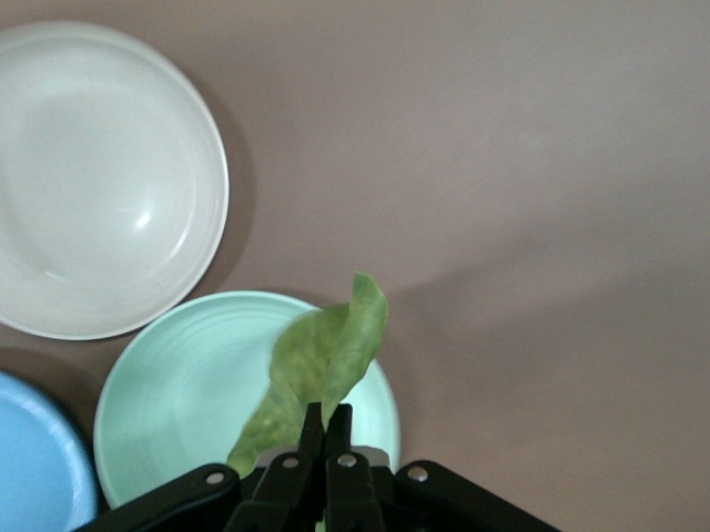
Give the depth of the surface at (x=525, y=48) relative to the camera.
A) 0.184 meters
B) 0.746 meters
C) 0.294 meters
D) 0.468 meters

C

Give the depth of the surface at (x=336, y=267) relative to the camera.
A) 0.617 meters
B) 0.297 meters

B

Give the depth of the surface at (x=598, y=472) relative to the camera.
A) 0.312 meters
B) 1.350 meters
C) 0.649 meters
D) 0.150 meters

A

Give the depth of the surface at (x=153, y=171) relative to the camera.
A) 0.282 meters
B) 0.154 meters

A

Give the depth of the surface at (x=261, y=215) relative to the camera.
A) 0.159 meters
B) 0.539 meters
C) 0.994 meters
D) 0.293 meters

D

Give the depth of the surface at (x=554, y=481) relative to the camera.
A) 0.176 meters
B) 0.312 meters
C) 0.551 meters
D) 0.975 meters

B

